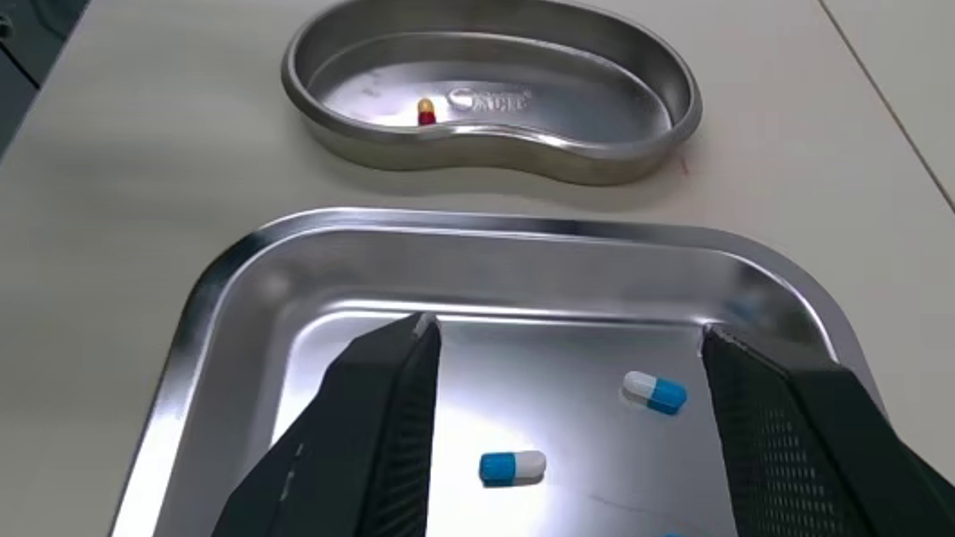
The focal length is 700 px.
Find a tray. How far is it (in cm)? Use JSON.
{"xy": [559, 91], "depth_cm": 32.8}
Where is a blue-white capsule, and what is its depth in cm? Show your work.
Pixel: (503, 469)
Endpoints: (479, 470), (544, 466)
Size in the image = √((544 − 479)² + (470 − 466)²) = 65 px
Actual size ≈ 2.0 cm
Depth = focal length × actual size ÷ size in the image = 700 × 2.0 ÷ 65 = 21.5 cm
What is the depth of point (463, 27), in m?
0.343
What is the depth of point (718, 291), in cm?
24.7
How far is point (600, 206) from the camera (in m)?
0.286
